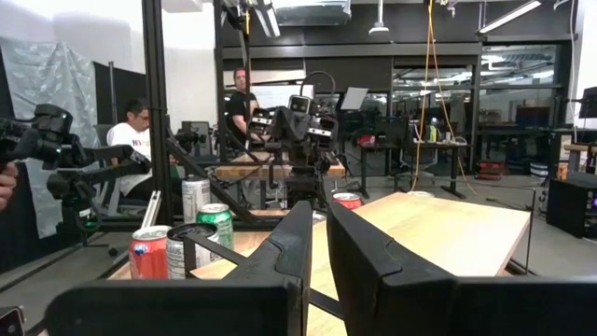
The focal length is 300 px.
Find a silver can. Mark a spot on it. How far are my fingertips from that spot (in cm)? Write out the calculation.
Where the fingertips would meet: at (326, 216), depth ≈ 10.9 cm
Silver can: at (196, 185), depth ≈ 63.1 cm
Ahead = object depth − fingertip depth = 63.1 − 10.9 = 52.2 cm
Right of the fingertips ≈ -22.0 cm
Down from the fingertips ≈ 2.3 cm
Total distance = √(ahead² + right² + down²) = √(52.2² + (-22.0)² + 2.3²) = 56.7 cm
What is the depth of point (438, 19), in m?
4.09
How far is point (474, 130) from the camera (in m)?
4.22
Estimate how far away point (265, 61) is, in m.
4.22
